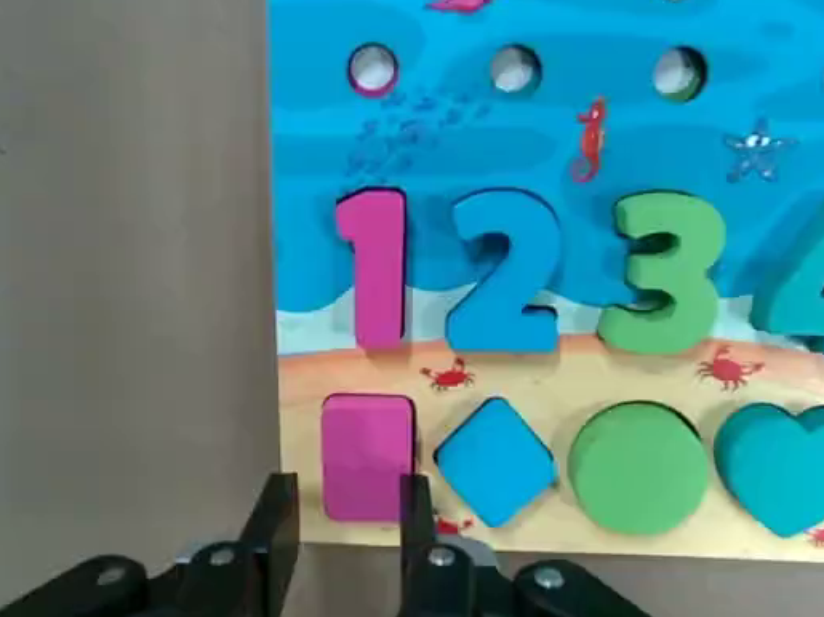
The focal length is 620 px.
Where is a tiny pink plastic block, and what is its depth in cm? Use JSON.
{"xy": [365, 429], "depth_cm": 15.9}
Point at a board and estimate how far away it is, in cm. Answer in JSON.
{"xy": [581, 149], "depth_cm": 14.5}
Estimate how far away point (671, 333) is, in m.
0.147
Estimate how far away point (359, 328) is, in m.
0.153
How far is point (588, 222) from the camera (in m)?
0.148
